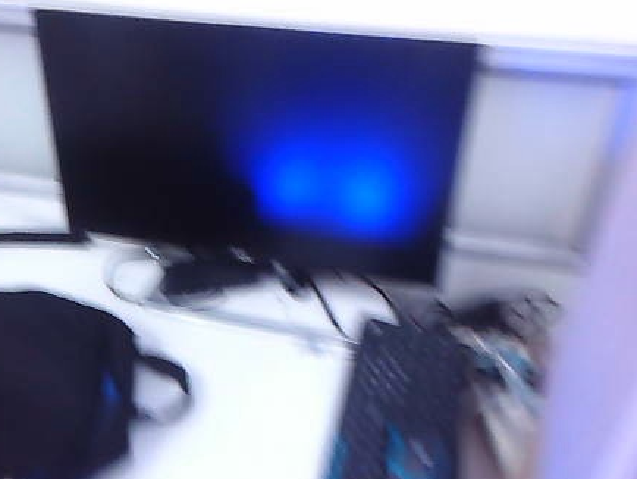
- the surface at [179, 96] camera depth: 79.4 centimeters
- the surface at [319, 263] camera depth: 88.4 centimeters
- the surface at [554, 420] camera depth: 62.0 centimeters
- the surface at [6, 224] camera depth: 107.6 centimeters
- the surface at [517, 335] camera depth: 94.3 centimeters
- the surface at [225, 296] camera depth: 97.4 centimeters
